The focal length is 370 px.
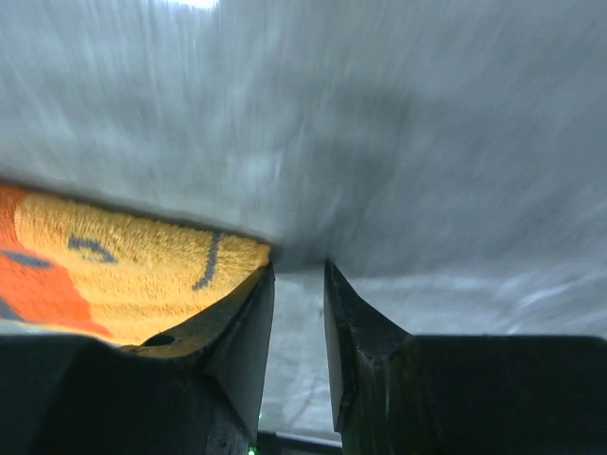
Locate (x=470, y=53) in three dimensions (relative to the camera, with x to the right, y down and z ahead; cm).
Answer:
(3.5, -3.8, 8.1)

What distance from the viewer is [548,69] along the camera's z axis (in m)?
0.082

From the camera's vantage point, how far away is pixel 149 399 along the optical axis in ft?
0.154

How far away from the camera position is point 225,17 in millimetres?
80

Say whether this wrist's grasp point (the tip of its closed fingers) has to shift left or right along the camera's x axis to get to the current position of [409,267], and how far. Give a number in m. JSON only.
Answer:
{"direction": "right", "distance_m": 0.043}

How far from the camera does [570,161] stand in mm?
99

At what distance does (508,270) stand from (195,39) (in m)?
0.128

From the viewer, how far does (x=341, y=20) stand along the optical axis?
7.8 cm

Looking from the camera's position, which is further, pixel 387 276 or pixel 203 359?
pixel 387 276

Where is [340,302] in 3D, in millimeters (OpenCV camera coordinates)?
(8, 21, 101)

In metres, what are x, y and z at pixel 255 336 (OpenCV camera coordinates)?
(-0.016, 0.032, 0.105)

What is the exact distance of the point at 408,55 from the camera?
82mm

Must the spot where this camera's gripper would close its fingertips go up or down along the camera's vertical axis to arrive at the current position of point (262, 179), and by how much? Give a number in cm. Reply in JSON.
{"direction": "up", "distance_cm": 3.3}

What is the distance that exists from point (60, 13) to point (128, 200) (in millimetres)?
60

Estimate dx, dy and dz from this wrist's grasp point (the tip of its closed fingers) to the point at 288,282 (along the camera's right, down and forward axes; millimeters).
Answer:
(-4, 6, 10)

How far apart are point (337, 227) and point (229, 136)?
4.8 centimetres

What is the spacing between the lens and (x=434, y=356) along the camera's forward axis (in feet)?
0.107

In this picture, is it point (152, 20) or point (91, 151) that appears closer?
point (152, 20)

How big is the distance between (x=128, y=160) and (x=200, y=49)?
47 millimetres

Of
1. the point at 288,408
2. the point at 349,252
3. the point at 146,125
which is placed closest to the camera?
the point at 146,125

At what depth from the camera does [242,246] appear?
0.451ft

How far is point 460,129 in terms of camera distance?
0.312ft

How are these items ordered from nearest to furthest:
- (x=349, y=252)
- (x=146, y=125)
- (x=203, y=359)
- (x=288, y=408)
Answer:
(x=203, y=359) → (x=146, y=125) → (x=349, y=252) → (x=288, y=408)

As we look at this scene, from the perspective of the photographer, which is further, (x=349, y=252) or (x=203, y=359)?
(x=349, y=252)

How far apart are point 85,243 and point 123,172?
1.37 inches

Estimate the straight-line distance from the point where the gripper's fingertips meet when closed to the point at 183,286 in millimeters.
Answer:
47

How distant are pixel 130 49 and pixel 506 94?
0.090 metres
